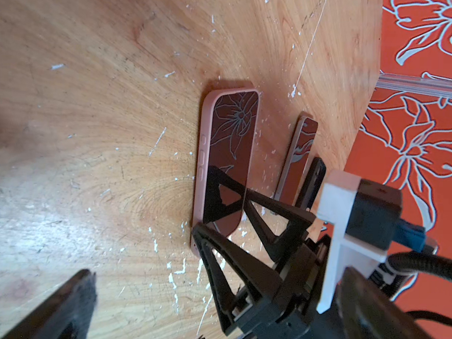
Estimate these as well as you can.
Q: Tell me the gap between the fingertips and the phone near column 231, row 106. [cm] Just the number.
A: 14.2
